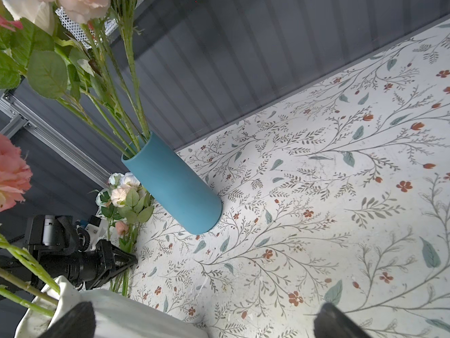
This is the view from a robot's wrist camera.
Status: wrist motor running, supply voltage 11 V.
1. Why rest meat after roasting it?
Resting helps the meat hold on to its juices when it is cut.
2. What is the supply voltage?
11 V
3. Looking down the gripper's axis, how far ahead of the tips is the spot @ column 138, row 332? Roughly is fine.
9 centimetres.
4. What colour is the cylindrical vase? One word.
Teal
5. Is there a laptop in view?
No, there isn't.
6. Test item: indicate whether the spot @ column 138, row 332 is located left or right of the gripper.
Left.
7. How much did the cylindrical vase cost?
I can't tell the vase's price from a photo.
